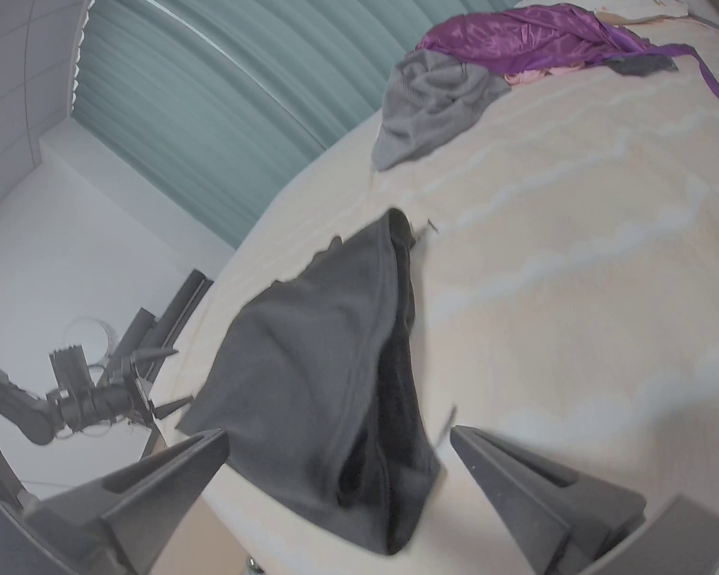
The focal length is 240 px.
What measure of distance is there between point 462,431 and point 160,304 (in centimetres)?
292.8

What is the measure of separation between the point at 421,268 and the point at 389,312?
53 mm

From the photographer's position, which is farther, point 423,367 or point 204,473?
point 423,367

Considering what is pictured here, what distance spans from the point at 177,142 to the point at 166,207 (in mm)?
761

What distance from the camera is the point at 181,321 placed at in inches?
78.79

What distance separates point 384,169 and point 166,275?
282.0 cm

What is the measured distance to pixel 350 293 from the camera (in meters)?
0.190

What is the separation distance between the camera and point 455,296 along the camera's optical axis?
145 millimetres

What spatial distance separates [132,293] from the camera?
1887mm

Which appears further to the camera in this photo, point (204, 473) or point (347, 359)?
point (347, 359)

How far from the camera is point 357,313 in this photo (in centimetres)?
17.0

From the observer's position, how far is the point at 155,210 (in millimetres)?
1957

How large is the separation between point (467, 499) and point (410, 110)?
40.2 cm

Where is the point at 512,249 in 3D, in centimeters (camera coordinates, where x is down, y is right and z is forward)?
(-2.4, 9.2, 13.6)

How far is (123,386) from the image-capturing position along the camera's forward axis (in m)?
0.253

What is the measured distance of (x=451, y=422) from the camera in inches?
3.93

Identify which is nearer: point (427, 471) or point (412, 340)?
point (427, 471)

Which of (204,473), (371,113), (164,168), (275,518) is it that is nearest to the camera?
(204,473)

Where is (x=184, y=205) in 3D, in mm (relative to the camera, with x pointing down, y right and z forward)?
(-903, -1793, 2137)

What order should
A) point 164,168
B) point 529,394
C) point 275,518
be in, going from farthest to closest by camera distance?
1. point 164,168
2. point 275,518
3. point 529,394

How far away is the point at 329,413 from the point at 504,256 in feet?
0.460

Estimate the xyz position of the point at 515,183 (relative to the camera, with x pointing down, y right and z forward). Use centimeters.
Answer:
(-8.1, 12.0, 16.7)

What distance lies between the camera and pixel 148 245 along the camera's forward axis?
204.3cm
